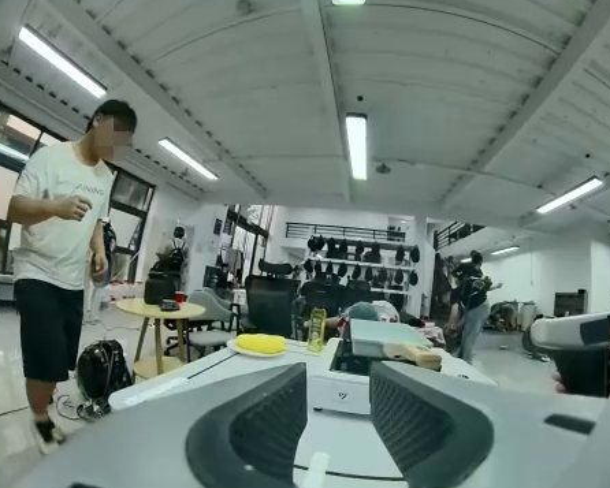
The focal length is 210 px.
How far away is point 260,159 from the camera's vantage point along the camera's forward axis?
3261mm

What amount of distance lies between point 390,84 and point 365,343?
2.194 meters

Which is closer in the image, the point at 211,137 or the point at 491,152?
the point at 491,152

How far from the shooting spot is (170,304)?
1202 millimetres

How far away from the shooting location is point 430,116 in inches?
70.81

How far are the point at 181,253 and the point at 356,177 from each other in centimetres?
306.9

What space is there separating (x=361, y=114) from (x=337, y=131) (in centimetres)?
53.8

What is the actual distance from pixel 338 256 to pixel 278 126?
2.093 metres

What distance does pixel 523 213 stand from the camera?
110.92 inches

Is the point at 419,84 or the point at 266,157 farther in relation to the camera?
the point at 266,157

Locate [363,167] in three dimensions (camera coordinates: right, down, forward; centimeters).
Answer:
(70.1, -96.9, 245.6)

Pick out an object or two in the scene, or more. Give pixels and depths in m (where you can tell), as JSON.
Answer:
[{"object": "stove", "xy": [348, 390], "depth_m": 0.278}, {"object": "pan", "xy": [383, 335]}]

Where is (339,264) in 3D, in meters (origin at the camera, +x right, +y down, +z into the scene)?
(0.559, 0.329, 3.283)

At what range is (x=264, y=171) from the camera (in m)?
3.707

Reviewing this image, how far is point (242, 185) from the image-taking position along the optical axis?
4.154 metres

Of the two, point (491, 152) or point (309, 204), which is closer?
point (491, 152)

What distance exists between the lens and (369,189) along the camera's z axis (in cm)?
371.7

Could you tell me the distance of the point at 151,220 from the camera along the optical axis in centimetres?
371.9
